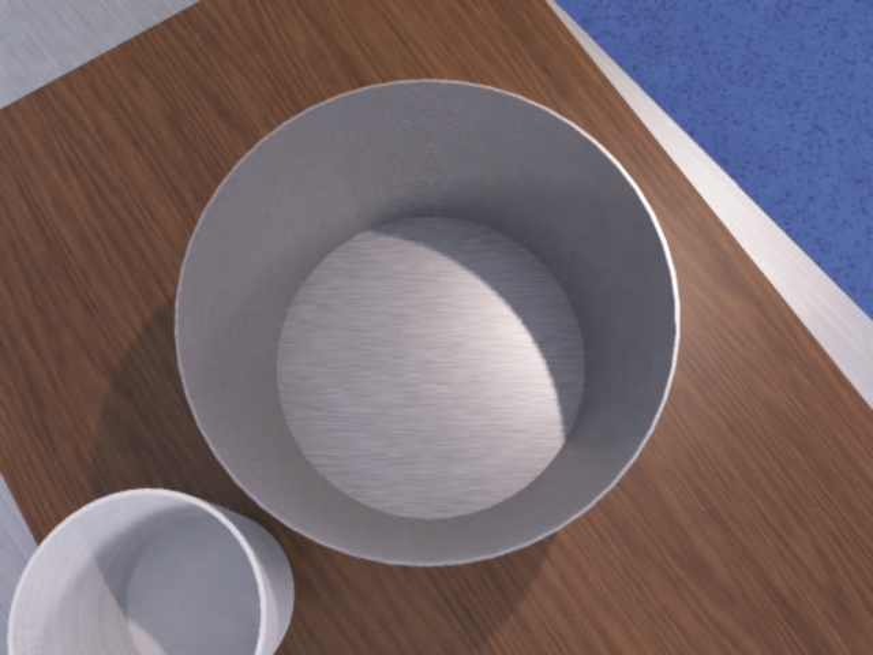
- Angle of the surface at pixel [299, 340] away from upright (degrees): 90
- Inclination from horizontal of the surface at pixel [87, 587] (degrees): 86
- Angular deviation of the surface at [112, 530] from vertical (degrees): 4
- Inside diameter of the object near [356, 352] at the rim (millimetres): 195
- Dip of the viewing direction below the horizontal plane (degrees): 76
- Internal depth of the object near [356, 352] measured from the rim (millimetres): 108
